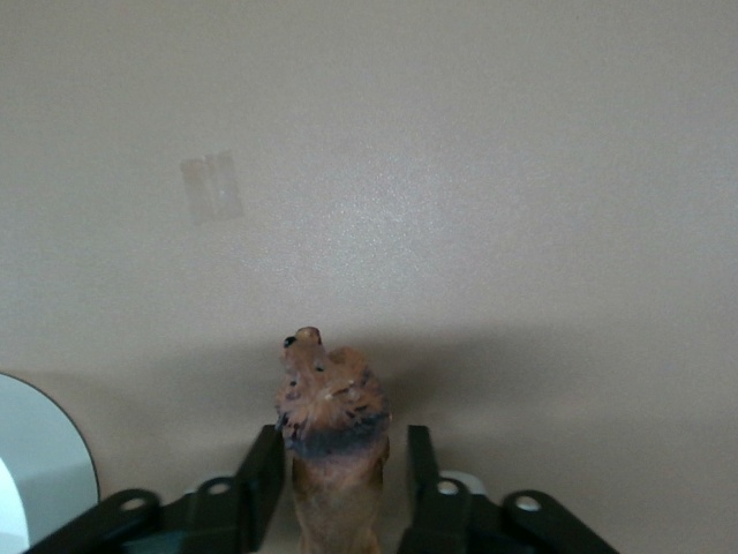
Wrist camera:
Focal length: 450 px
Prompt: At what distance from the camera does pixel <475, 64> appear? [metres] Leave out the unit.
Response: 0.186

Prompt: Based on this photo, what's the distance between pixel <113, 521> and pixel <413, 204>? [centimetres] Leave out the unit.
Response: 14.3

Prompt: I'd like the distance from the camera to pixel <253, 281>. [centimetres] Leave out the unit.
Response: 18.7

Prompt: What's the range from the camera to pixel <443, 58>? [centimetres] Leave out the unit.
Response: 18.6

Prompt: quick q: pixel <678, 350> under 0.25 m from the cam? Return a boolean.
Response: true

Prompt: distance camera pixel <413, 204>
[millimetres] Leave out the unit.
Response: 186

